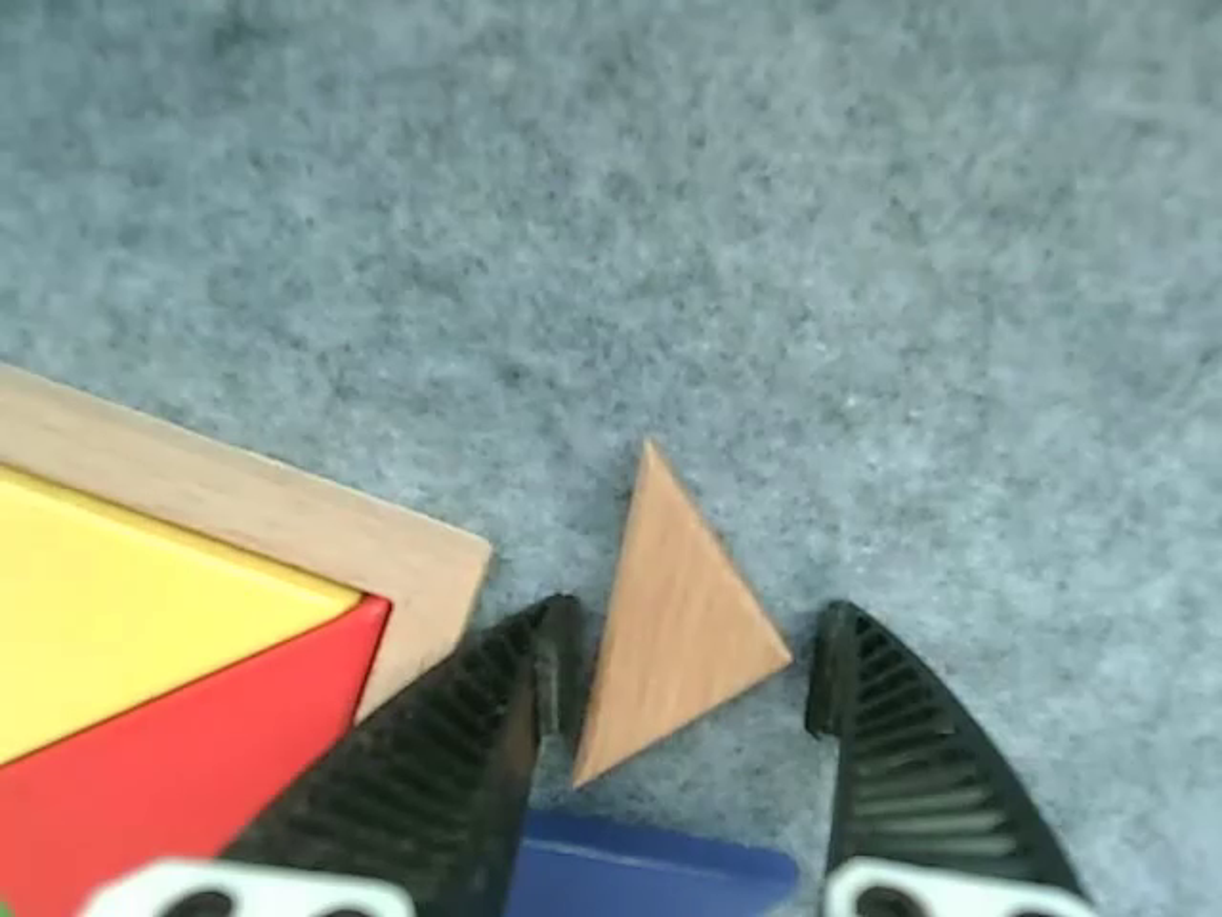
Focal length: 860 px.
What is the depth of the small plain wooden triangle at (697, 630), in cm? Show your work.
Physical span ≈ 2.4 cm
Edges: (607, 611), (786, 649)
Span in the image = √((786 - 607)² + (649 - 611)²) = 183 px
Depth = focal length · physical span / span in the image = 860 · 2.4 / 183 = 11.3 cm
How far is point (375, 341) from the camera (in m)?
0.114
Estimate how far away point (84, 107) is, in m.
0.109
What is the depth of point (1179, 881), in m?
0.125
